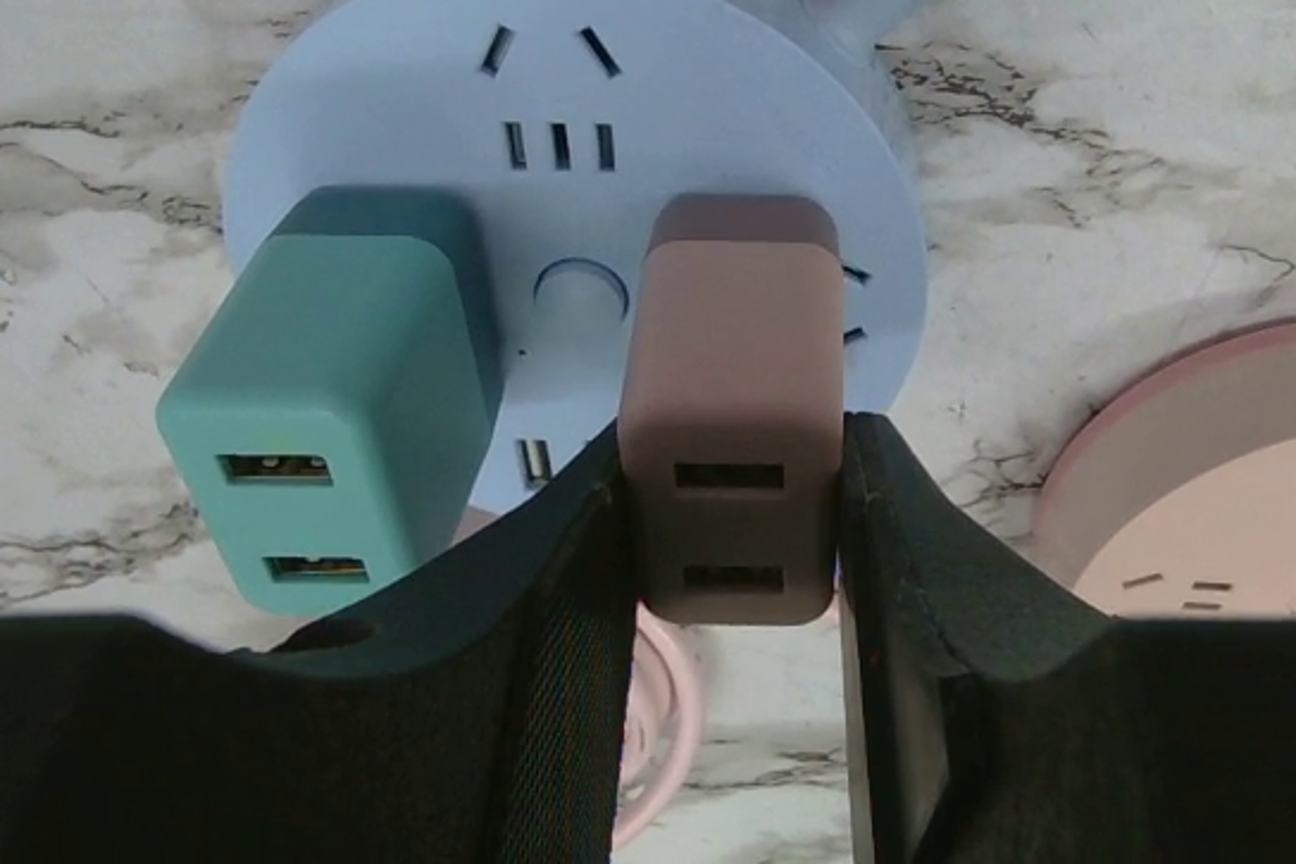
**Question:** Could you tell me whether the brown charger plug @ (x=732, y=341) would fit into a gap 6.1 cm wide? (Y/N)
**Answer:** Y

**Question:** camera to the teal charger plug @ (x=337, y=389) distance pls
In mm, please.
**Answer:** 116 mm

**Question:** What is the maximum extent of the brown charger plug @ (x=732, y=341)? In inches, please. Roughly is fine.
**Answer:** 2 in

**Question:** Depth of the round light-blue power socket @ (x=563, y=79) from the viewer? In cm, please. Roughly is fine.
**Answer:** 14 cm

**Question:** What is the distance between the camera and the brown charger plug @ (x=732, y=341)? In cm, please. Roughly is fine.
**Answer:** 12 cm

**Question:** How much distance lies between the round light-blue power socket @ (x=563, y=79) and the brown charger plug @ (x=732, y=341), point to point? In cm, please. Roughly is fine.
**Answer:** 4 cm

